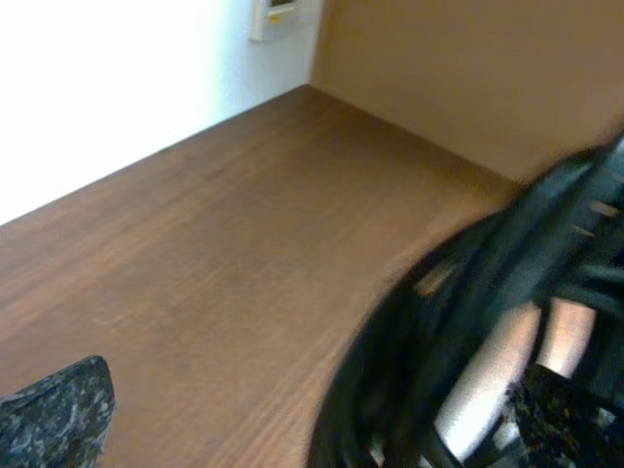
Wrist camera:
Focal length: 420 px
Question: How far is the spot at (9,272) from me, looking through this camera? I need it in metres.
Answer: ~0.472 metres.

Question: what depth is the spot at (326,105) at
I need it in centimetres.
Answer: ~92.4 centimetres.

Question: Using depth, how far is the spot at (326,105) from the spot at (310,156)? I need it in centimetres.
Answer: ~22.0 centimetres.

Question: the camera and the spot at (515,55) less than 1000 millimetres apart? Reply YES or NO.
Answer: YES.

